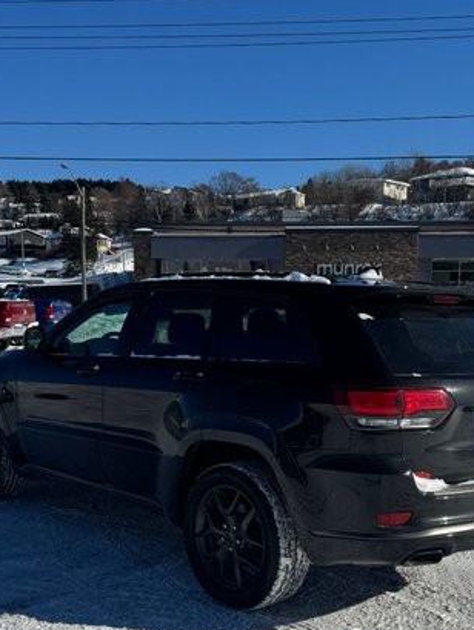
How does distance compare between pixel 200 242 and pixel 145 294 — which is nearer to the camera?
pixel 145 294

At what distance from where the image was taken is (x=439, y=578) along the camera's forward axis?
4.85 metres

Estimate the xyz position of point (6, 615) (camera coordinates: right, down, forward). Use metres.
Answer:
(-1.17, 1.53, 4.13)

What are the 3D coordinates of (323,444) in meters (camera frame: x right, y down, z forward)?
(0.41, 0.62, 3.96)

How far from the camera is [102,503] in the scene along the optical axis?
6201 millimetres

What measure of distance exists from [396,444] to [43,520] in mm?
2978

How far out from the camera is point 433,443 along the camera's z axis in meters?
3.93

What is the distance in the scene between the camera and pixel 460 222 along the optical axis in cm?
4743

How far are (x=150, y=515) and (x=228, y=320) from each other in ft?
4.51

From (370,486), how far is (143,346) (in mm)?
1872

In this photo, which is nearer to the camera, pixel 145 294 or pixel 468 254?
pixel 145 294

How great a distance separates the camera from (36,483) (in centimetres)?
683

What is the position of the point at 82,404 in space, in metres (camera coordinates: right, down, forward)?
(-1.00, 0.58, 5.39)

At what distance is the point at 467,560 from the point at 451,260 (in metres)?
43.2

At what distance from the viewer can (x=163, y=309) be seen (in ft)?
17.0

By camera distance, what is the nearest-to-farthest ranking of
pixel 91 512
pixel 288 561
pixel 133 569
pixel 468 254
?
pixel 288 561, pixel 133 569, pixel 91 512, pixel 468 254

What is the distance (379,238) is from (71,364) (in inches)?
1673

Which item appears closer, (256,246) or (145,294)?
(145,294)

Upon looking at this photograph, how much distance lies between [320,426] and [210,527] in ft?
3.02

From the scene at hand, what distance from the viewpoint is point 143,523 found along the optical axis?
554cm

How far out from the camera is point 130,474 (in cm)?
498

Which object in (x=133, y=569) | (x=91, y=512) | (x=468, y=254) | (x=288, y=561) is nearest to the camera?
(x=288, y=561)

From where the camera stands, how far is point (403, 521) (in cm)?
387
